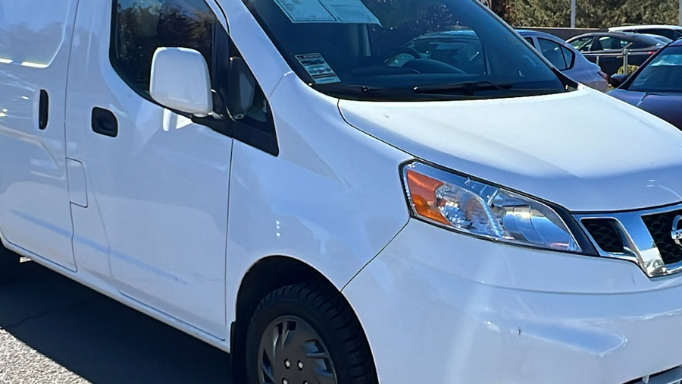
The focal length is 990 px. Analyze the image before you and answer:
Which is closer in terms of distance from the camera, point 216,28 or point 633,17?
point 216,28

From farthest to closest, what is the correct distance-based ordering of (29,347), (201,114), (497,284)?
(29,347) > (201,114) > (497,284)

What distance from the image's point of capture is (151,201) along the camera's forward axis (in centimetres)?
411

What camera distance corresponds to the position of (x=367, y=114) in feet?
11.2

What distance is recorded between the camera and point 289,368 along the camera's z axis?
3.59m

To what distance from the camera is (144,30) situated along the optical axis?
4.33 m

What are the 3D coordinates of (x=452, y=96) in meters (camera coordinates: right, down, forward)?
(0.43, -0.37, 3.82)

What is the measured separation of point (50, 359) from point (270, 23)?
2.08m

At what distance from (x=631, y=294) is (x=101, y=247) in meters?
2.48

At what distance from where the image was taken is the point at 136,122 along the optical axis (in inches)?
165

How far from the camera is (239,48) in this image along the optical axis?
149 inches

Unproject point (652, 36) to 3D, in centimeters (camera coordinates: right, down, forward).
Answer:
(719, -357, 2268)

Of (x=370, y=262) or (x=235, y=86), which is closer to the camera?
(x=370, y=262)

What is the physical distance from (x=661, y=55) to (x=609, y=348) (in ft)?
21.6

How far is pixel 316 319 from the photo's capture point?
3360 mm

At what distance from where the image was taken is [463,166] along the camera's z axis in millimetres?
3159

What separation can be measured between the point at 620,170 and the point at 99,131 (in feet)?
7.58

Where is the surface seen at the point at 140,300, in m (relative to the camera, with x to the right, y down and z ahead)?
(-0.88, 0.48, 4.36)

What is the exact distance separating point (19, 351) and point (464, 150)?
9.04 feet

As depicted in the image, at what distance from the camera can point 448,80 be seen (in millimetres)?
4030

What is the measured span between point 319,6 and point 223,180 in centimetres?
88

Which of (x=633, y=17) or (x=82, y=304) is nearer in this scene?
(x=82, y=304)

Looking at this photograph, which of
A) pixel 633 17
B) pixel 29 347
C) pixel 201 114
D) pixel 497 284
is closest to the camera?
pixel 497 284
